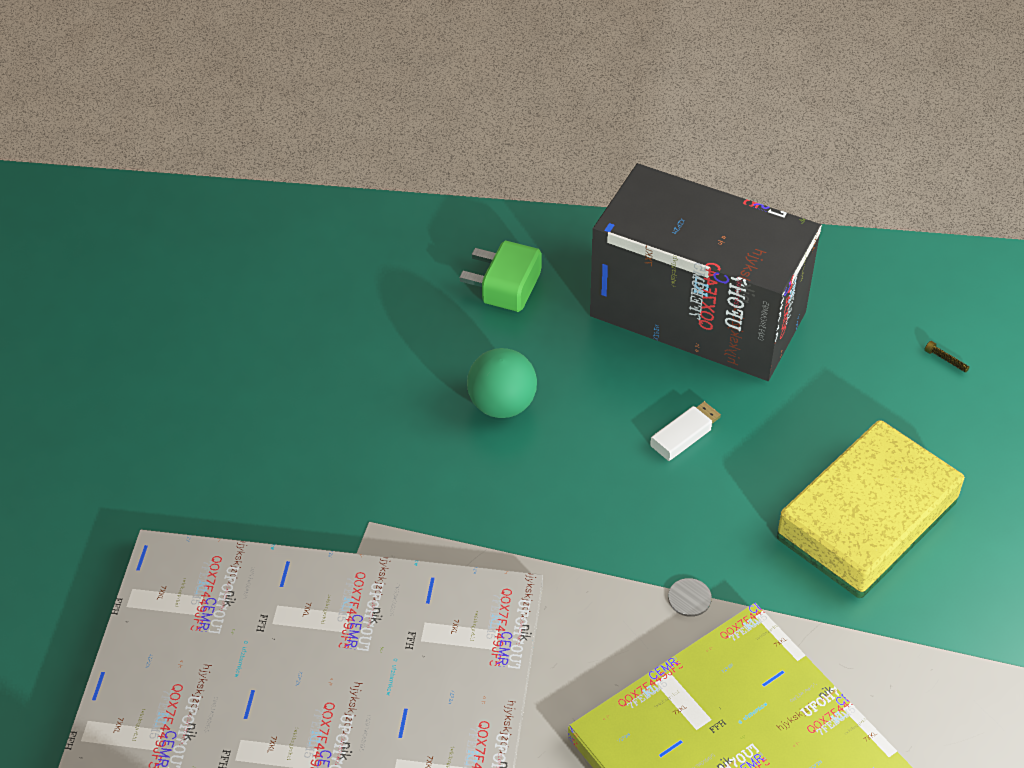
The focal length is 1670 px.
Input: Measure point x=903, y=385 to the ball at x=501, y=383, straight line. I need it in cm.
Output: ~25.5 cm.
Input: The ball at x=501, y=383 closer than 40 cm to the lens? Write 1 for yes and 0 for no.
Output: 0
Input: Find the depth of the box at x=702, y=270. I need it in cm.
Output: ~100.5 cm.
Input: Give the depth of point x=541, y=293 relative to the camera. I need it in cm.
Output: ~110.1 cm.
